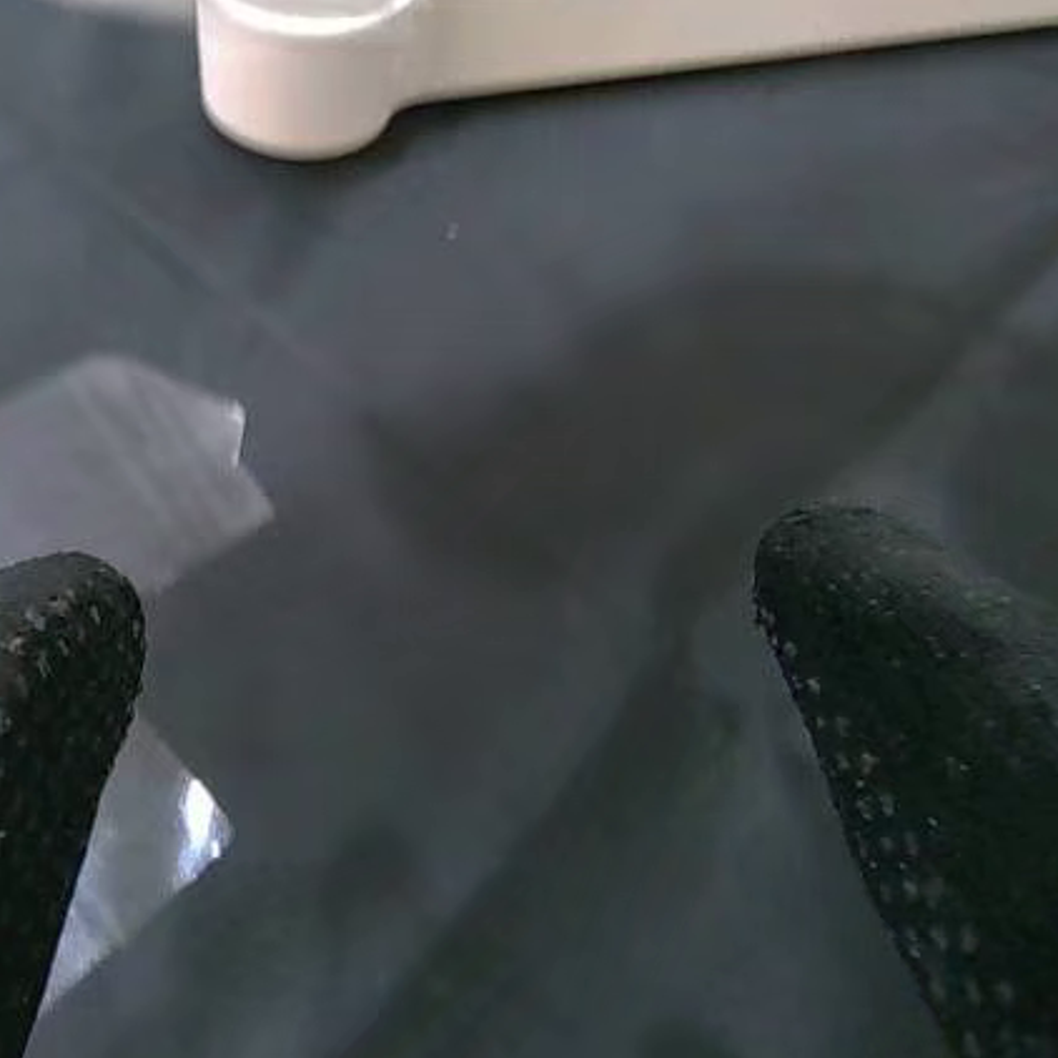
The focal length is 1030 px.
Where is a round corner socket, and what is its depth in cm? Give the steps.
Location: (304, 89)
Edges: (201, 75), (406, 67)
Size in pixels = sqrt((406 - 201)^2 + (75 - 67)^2) = 205 px
Physical size ≈ 5.1 cm
Distance from the camera = focal length * physical size / size in pixels = 1030 * 5.1 / 205 = 25.6 cm
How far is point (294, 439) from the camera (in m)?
0.203
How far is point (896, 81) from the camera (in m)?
0.303
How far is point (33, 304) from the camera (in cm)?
21.7
